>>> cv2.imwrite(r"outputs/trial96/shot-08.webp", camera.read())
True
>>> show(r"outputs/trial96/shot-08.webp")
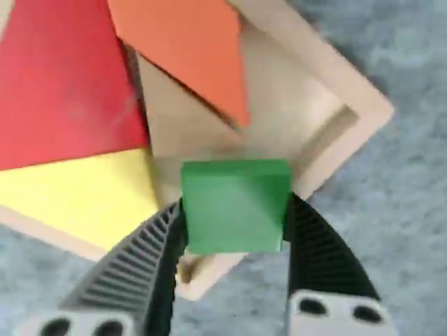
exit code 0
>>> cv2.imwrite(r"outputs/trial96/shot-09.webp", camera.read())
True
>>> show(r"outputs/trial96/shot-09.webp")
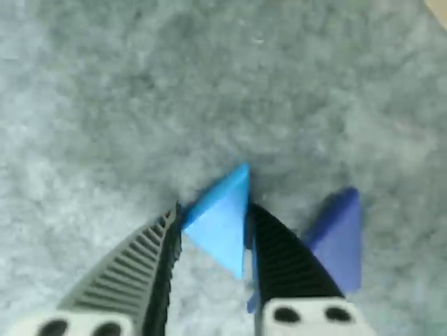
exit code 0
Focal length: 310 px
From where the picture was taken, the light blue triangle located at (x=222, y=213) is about 111mm away.
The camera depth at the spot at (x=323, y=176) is 115mm.
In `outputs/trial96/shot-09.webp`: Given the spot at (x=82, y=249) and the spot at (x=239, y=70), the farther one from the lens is the spot at (x=82, y=249).
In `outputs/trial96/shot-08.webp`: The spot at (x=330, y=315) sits 73mm from the camera.
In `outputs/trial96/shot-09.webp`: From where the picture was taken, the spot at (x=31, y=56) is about 96mm away.
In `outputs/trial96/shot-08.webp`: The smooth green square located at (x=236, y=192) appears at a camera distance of 110mm.
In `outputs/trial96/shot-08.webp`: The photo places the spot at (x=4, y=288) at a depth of 162mm.
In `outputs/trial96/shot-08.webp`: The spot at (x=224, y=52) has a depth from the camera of 93mm.
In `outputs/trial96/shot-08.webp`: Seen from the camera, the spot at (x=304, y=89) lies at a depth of 106mm.
